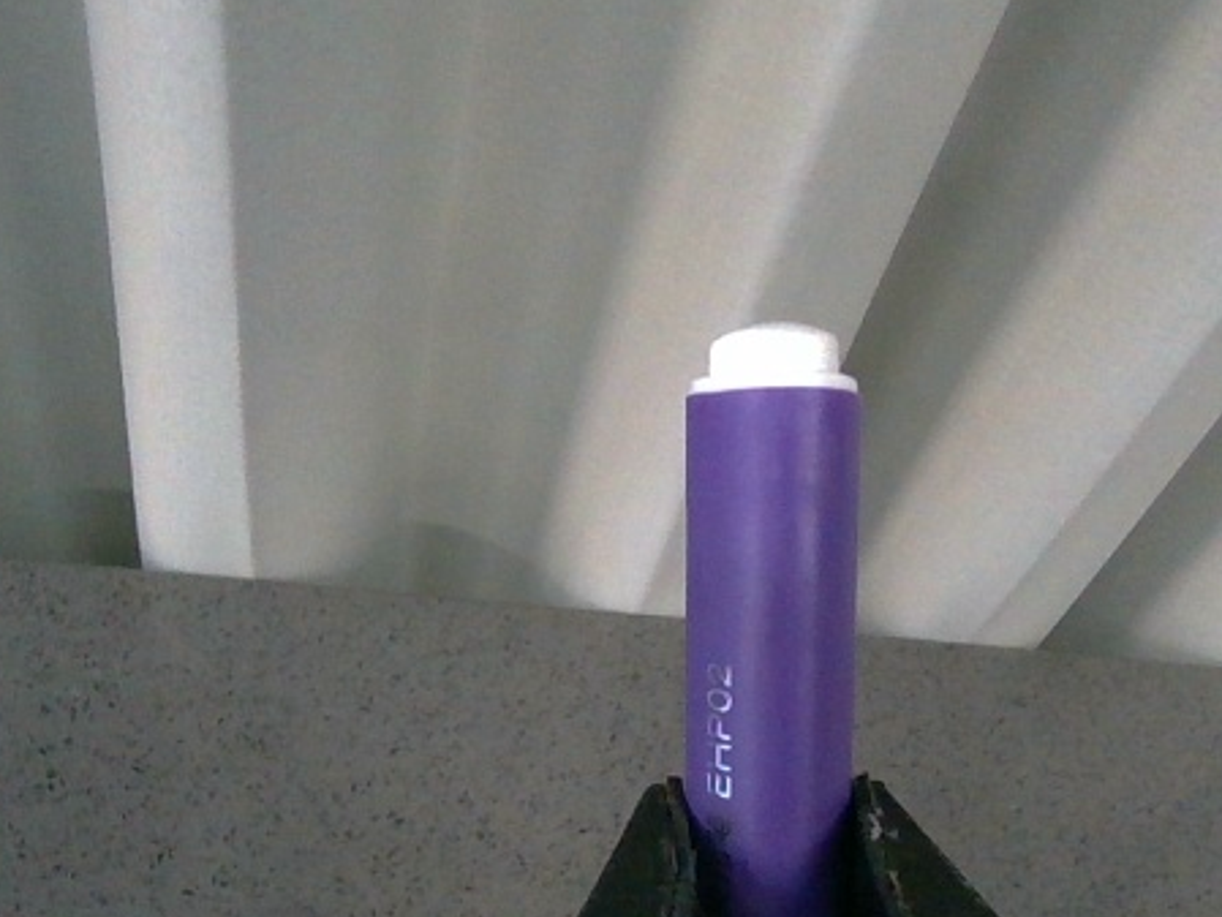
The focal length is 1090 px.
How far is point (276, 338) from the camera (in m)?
0.336
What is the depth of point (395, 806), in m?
0.363
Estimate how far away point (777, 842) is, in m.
0.089
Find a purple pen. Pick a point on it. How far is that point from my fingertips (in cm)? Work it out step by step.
Where the fingertips would meet: at (750, 826), depth ≈ 10.2 cm
Purple pen: at (774, 420), depth ≈ 8.9 cm
Ahead = object depth - fingertip depth = 8.9 - 10.2 = -1.3 cm
Right of the fingertips ≈ 0.1 cm
Down from the fingertips ≈ -3.6 cm
Total distance = √(ahead² + right² + down²) = √((-1.3)² + 0.1² + (-3.6)²) = 3.8 cm
